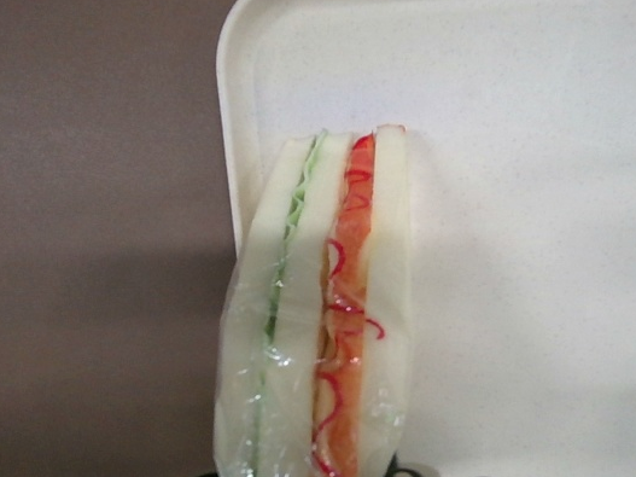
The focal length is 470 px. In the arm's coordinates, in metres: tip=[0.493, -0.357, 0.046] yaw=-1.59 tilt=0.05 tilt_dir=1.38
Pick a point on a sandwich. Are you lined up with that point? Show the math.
Sandwich: pixel (318, 335)
Where the gripper would land: (361, 394)
Error right in the image: about -0.004 m
Error up in the image: about 0.047 m
Image right, in the arm's axes = (cos(yaw), sin(yaw)) = (cos(-1.59), sin(-1.59)) = (-0.019, -1.000)
Image up, in the arm's axes = (-sin(yaw), cos(yaw)) = (1.000, -0.019)
Move = error right * image right + error up * image up = -0.004 * (-0.019, -1.000) + 0.047 * (1.000, -0.019) = (0.047, 0.003) m
Target = tip + move = (0.493, -0.357) + (0.047, 0.003) = (0.540, -0.354) m
Distance to move = sqrt(0.047^2 + 0.003^2) = 0.047 m
Lined up (within 0.02 m)? 0.047 >= 0.02, so no
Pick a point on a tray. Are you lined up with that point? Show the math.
Tray: pixel (575, 237)
Where the gripper would land: (361, 394)
Error right in the image: about 0.089 m
Error up in the image: about 0.069 m
Image right, in the arm's axes = (cos(yaw), sin(yaw)) = (cos(-1.59), sin(-1.59)) = (-0.019, -1.000)
Image up, in the arm's axes = (-sin(yaw), cos(yaw)) = (1.000, -0.019)
Move = error right * image right + error up * image up = 0.089 * (-0.019, -1.000) + 0.069 * (1.000, -0.019) = (0.067, -0.090) m
Target = tip + move = (0.493, -0.357) + (0.067, -0.090) = (0.560, -0.447) m
Distance to move = sqrt(0.067^2 + (-0.090)^2) = 0.112 m
Lined up (within 0.02 m)? 0.112 >= 0.02, so no
